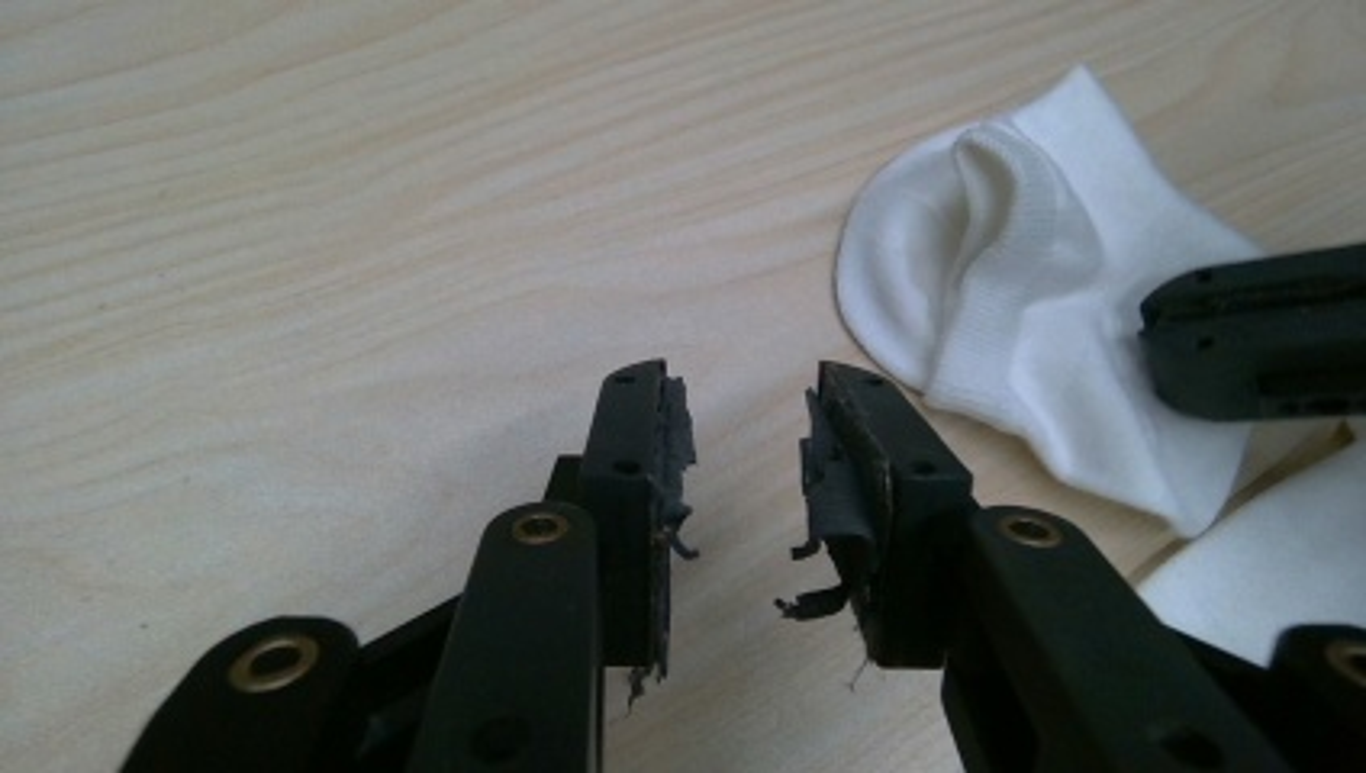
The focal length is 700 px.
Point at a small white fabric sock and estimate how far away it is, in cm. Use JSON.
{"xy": [1022, 227], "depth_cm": 14.0}
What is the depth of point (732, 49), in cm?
18.6
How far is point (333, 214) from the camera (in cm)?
14.6
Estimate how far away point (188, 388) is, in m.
0.126
